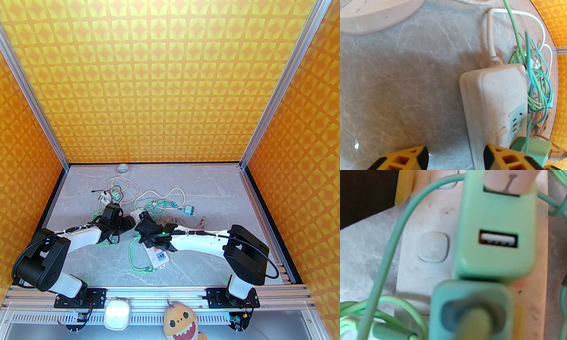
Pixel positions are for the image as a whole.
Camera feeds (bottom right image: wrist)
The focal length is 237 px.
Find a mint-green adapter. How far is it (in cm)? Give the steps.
Location: (494, 238)
Endpoints: (459, 218), (536, 228)
Apparent size = √((536 − 459)² + (228 − 218)²) = 78 px
True size ≈ 2.4 cm
Depth = focal length × true size ÷ apparent size = 237 × 2.4 ÷ 78 = 7.3 cm
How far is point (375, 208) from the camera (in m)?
0.08
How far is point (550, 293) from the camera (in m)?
0.15
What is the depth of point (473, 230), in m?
0.07
